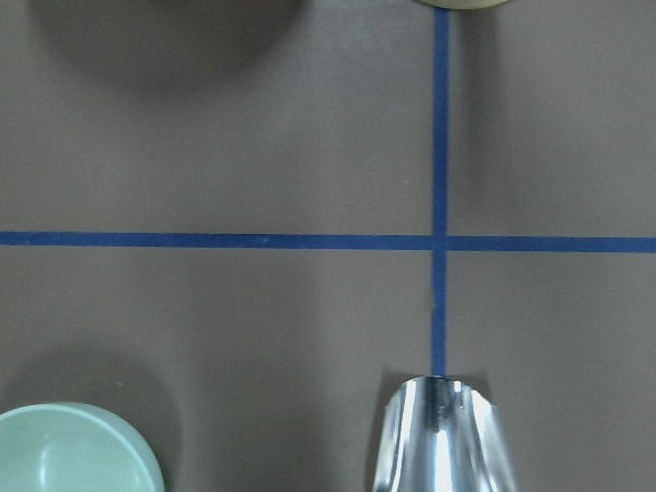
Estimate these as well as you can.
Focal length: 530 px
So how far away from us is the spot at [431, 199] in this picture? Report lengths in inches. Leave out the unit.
14.1

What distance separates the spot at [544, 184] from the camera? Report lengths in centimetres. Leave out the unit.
35.4

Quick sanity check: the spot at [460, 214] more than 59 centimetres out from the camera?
no

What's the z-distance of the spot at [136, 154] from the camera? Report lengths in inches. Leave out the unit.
14.5

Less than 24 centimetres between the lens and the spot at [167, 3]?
no

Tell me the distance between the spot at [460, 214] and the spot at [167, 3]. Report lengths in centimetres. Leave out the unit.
24.9

